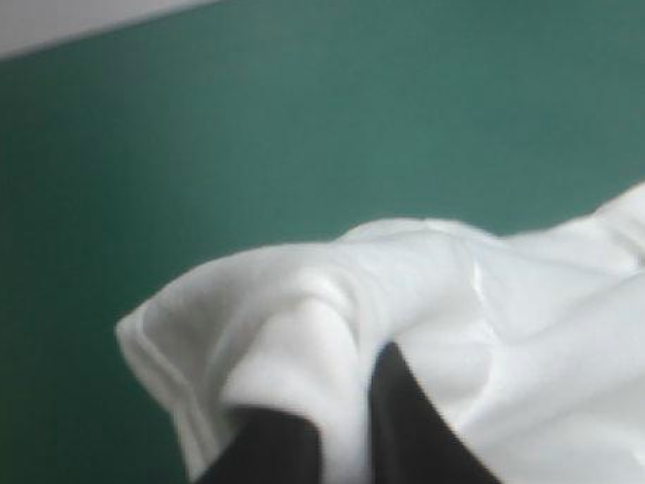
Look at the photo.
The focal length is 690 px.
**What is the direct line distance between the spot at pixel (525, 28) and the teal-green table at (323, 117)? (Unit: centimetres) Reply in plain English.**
It comes to 17.8 cm.

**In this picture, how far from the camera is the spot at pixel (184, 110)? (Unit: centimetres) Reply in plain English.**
50.8 cm, roughly.

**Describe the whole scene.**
A rumpled white fabric item with visible seams, probably a piece of clothing, lies across a plain green surface. Two black gripper fingers come in from the bottom edge, with a fold of the fabric between them. A pale grey area shows beyond the edge of the green surface at the top left, and the image is a little blurry.

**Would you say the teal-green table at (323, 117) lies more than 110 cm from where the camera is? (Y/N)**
N.

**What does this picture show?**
A dark two-fingered gripper is at a crumpled piece of white cloth, which looks like a garment, on a green surface.

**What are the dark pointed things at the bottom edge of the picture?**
The gripper's fingers

